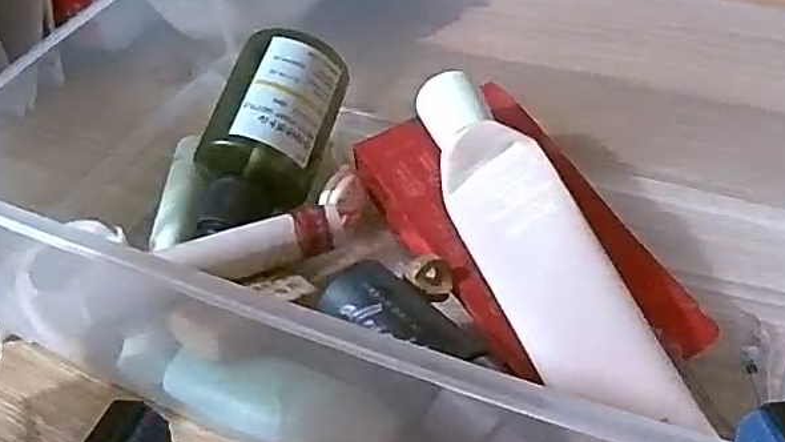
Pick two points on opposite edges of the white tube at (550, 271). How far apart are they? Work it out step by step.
Physical size ~ 3.1 cm
Opposite edges: (498, 304), (599, 242)
Size in pixels = sqrt((599 - 498)**2 + (304 - 242)**2) = 119 px
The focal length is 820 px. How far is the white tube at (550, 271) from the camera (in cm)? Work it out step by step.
Depth = focal length * physical size / size in pixels = 820 * 3.1 / 119 = 21.4 cm
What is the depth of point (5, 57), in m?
0.35
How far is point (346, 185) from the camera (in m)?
0.27
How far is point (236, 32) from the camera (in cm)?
33.0
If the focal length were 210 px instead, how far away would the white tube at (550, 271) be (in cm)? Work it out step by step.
Depth = focal length * physical size / size in pixels = 210 * 3.1 / 119 = 5.5 cm
